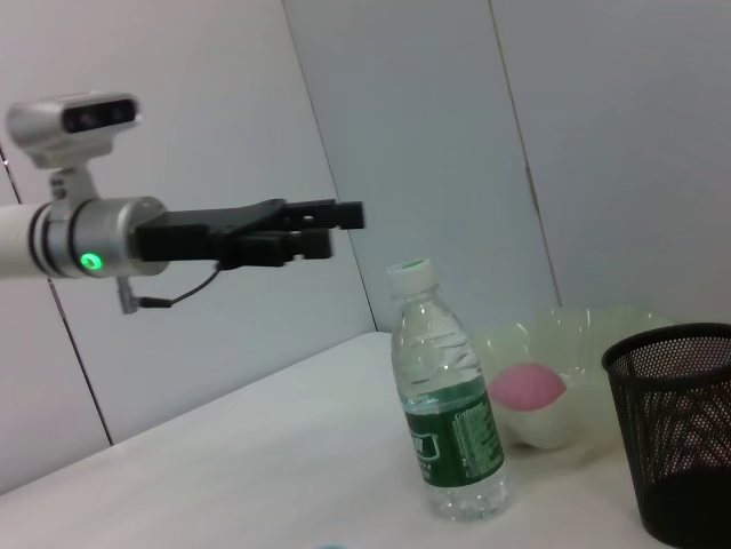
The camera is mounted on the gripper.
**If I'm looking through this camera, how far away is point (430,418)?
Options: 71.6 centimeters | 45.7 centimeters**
45.7 centimeters

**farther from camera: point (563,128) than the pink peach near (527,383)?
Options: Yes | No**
Yes

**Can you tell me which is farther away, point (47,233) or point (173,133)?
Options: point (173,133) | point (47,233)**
point (173,133)

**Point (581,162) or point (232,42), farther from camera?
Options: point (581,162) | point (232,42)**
point (232,42)

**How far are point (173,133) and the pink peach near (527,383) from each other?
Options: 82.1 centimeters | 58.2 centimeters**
58.2 centimeters

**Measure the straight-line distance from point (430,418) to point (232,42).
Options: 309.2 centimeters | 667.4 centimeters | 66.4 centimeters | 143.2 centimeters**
66.4 centimeters

